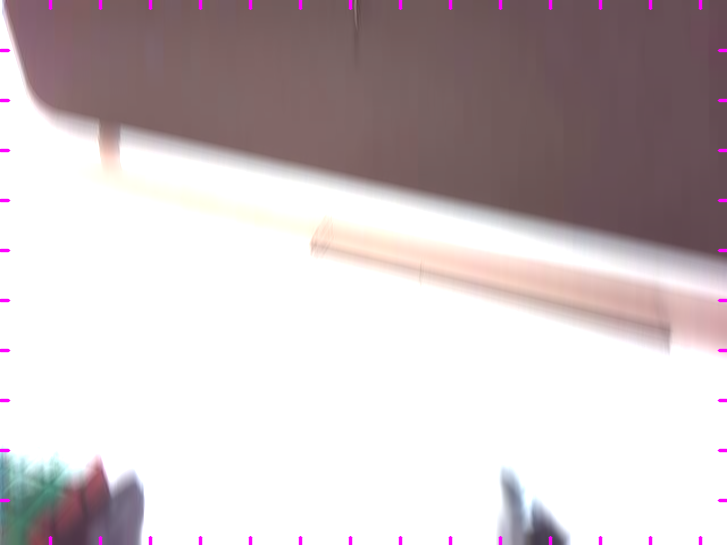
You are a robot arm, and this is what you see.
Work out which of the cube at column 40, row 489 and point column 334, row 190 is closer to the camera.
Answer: cube at column 40, row 489
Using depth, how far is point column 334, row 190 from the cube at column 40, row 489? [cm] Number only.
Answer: 47.3
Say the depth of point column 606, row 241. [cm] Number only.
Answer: 58.5
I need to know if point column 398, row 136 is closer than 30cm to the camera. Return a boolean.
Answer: False
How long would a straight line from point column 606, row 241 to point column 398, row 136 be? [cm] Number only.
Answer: 26.2
